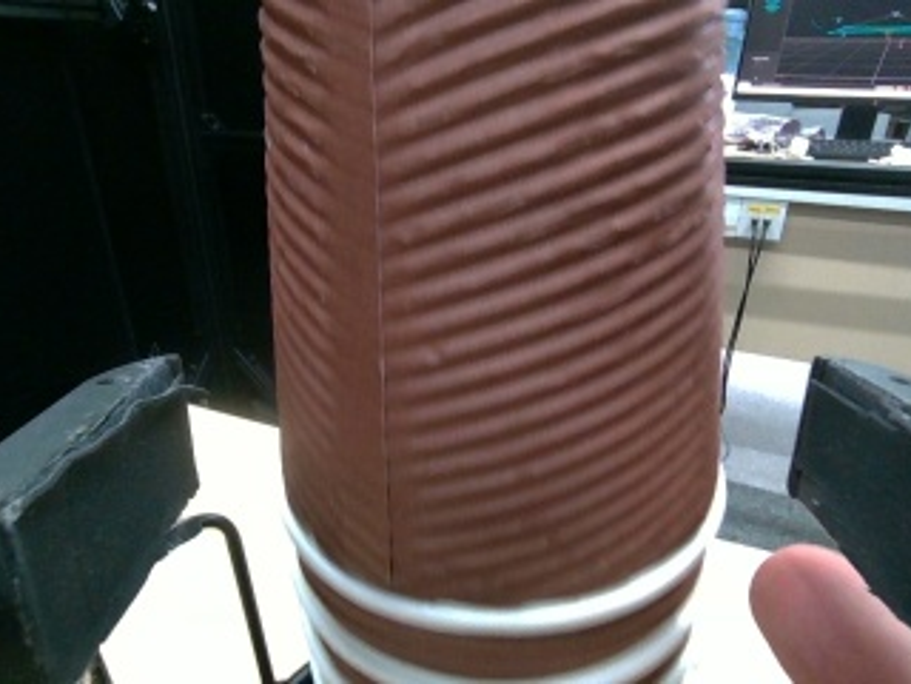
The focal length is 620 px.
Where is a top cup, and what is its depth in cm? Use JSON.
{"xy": [493, 286], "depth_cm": 7.6}
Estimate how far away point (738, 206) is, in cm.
127.9
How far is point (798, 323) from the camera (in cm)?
132.9
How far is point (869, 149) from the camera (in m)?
1.101
